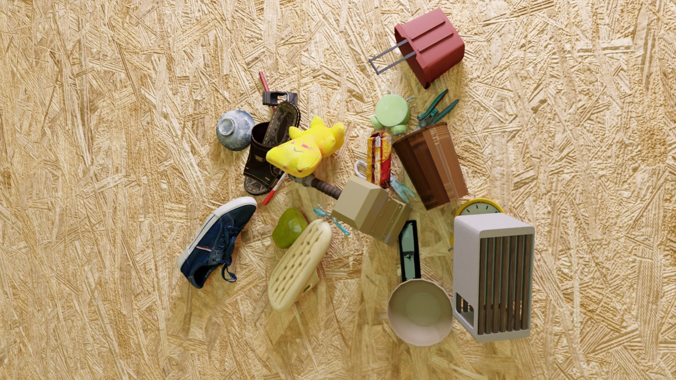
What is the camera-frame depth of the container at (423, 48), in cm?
112.0
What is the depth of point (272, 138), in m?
1.212
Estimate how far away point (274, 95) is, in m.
1.248
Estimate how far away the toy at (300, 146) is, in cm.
117.3
